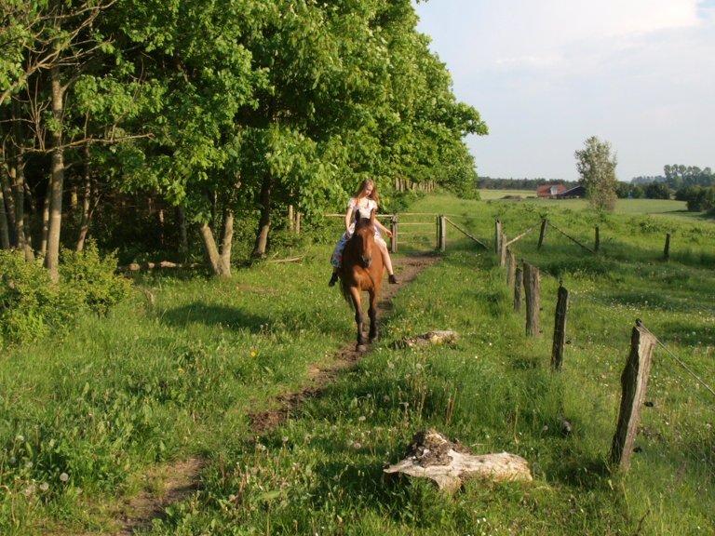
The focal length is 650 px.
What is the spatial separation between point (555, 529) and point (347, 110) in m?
12.0

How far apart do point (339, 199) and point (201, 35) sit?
4989 mm

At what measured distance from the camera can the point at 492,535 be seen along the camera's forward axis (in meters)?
4.75

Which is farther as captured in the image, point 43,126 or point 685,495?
point 43,126

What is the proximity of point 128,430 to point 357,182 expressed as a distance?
12.8 m

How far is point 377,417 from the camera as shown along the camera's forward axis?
725cm

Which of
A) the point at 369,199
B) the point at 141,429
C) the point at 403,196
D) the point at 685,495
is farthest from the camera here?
the point at 403,196

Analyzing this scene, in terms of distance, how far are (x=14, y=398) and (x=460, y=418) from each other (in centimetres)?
486

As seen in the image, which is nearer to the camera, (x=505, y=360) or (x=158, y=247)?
(x=505, y=360)

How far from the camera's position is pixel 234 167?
45.3 feet

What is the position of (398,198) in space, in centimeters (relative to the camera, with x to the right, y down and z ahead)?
(305, -510, 4753)

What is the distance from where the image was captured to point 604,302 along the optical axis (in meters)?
18.1

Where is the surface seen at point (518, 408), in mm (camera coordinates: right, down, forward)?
(1800, 1581, 7242)

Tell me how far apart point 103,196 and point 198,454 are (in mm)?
12872

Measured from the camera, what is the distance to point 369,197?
12367 mm

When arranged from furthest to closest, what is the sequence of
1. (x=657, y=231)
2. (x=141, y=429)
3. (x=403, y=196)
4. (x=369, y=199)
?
(x=403, y=196), (x=657, y=231), (x=369, y=199), (x=141, y=429)

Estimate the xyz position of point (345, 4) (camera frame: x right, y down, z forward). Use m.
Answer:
(-0.29, -6.59, 16.14)

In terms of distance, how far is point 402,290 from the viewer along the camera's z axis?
1639 centimetres

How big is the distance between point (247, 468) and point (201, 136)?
8215mm

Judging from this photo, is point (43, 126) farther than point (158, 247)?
No

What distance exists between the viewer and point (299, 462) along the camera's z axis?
5930mm

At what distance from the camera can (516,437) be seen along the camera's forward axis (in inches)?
262

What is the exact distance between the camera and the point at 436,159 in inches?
950
